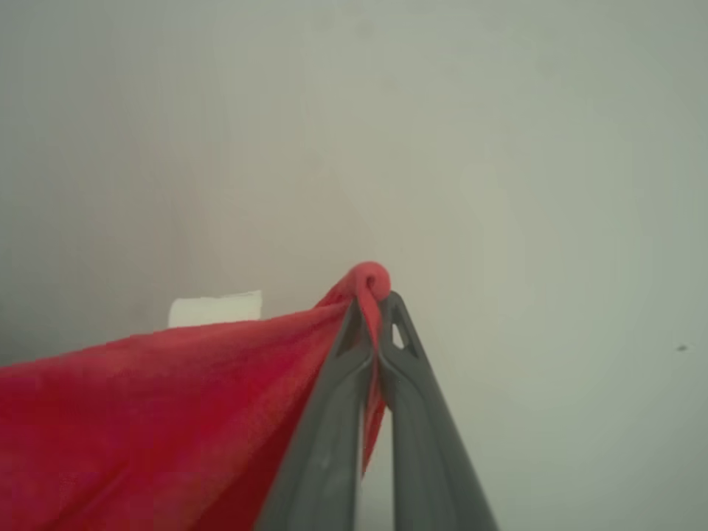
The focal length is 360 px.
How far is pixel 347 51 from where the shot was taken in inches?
9.19

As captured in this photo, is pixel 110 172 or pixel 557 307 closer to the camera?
pixel 557 307

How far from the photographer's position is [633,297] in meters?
0.235

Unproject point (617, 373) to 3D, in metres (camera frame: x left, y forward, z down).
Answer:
(-0.203, 0.252, 0.083)

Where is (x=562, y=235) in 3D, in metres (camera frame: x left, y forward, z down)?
(-0.142, 0.234, -0.021)

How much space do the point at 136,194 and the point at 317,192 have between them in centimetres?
14.8

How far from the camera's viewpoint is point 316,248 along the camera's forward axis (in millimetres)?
276

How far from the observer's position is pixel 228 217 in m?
0.284

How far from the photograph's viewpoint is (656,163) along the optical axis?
27.1 centimetres

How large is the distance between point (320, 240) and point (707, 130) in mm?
327

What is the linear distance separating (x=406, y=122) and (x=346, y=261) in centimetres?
10.3

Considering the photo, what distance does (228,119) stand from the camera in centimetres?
26.2

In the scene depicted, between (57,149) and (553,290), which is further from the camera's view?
(57,149)

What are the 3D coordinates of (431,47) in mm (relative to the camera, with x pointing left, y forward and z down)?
(-47, 223, -132)

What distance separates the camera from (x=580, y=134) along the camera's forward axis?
0.815 feet

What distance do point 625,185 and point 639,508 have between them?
0.289 m

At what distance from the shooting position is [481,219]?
0.243 metres

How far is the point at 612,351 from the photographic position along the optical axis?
24.8 centimetres

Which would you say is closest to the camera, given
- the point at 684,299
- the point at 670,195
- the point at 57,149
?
the point at 684,299

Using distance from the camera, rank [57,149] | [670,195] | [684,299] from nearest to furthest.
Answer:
[684,299] < [670,195] < [57,149]

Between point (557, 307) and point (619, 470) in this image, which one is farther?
point (619, 470)

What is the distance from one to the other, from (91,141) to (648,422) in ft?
1.595

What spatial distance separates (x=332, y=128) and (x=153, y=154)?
0.135 m
